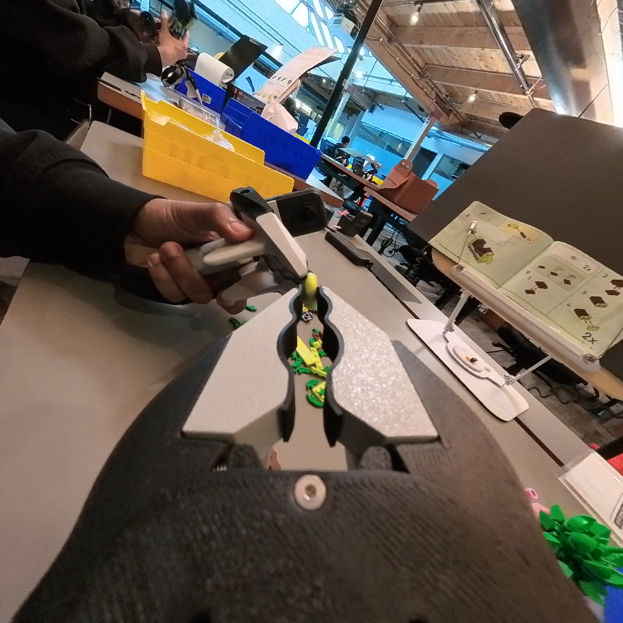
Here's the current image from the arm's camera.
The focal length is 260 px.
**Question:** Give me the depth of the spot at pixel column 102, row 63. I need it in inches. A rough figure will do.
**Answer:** 28

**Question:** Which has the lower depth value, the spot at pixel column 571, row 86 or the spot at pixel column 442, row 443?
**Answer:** spot at pixel column 442, row 443

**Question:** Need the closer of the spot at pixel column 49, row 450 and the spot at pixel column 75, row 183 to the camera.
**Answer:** spot at pixel column 49, row 450

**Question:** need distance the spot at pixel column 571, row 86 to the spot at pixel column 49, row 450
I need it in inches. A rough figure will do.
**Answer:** 200

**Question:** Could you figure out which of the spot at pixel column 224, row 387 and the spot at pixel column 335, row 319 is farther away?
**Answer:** spot at pixel column 335, row 319

